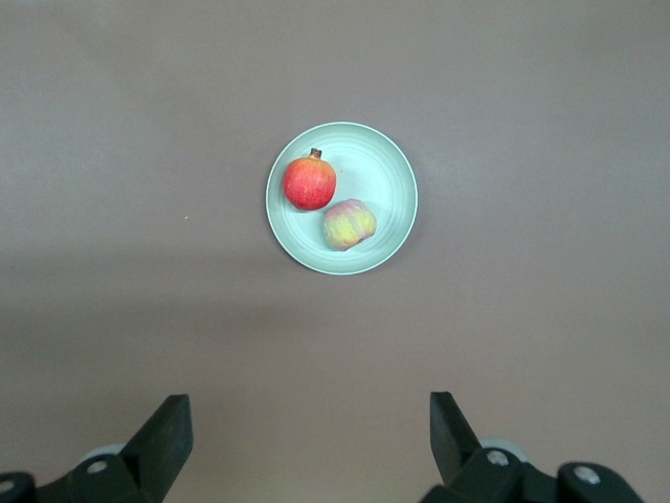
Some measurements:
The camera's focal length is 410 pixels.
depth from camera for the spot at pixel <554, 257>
about 63.7 cm
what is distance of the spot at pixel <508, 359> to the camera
about 65.7 cm
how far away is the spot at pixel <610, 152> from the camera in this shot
about 61.7 cm
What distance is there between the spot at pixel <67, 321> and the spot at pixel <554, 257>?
about 78.3 cm
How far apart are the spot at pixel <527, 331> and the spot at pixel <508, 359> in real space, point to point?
about 5.5 cm
